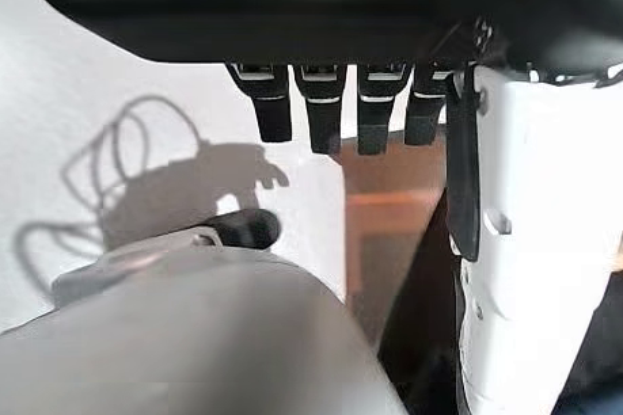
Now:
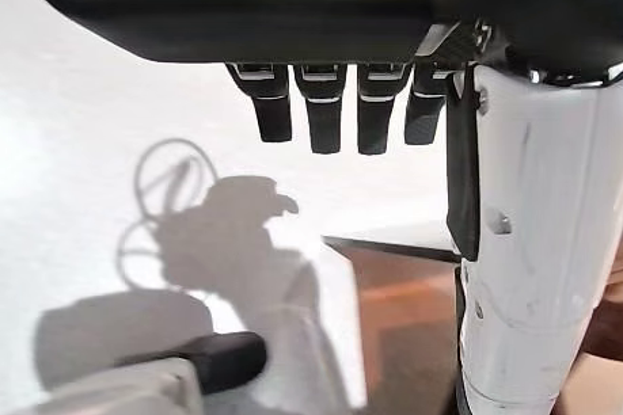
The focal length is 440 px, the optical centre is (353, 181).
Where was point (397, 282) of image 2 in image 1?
[382, 193]
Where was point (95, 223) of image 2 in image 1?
[102, 107]
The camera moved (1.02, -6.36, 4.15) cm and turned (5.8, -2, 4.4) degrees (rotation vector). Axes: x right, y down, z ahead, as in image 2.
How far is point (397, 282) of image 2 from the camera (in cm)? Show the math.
Same point in image 1: (382, 193)
Lens distortion: small
Without the rotation = (382, 193) rotated by (-5.8, 2, -4.4) degrees = (400, 235)
Parallax in y = 235 - 282 = -47 px
Pixels from centre = 235 - 181 = 54 px
Depth = (focal length * move down - pixels from centre * move ahead) / parallax = (440 * (-6.36) - 54 * 4.15) / (-47) = (-2798.4 - 224.1) / (-47) = -3022.5 / (-47) = 64.3 cm
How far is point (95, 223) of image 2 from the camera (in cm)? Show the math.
Same point in image 1: (102, 107)
Lens distortion: small
Without the rotation = (102, 107) rotated by (-5.8, 2, -4.4) degrees = (121, 171)
Parallax in y = 171 - 223 = -52 px
Pixels from centre = 171 - 181 = -10 px
Depth = (focal length * move down - pixels from centre * move ahead) / parallax = (440 * (-6.36) - (-10) * 4.15) / (-52) = (-2798.4 - (-41.5)) / (-52) = -2756.9 / (-52) = 53.0 cm
